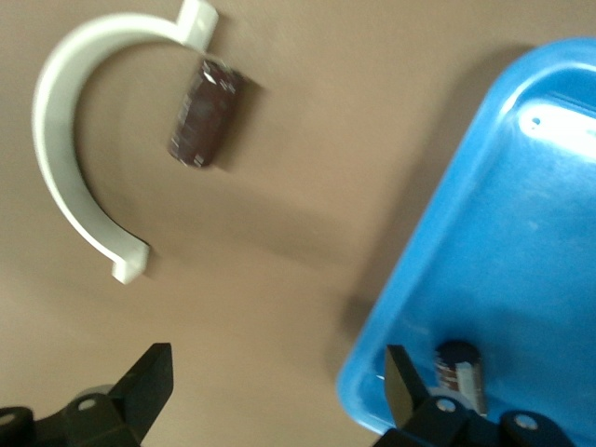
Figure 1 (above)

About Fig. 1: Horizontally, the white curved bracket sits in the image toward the left.
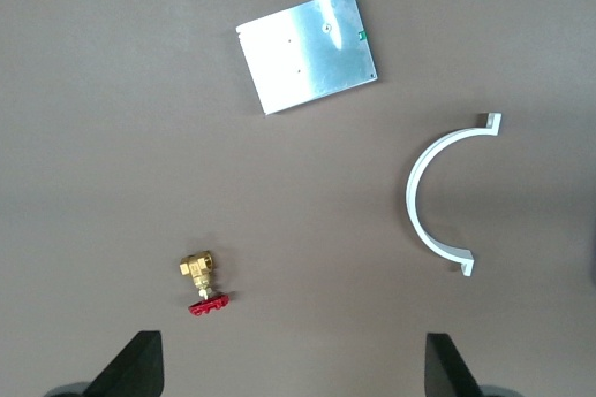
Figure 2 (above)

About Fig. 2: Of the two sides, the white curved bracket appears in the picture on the right.
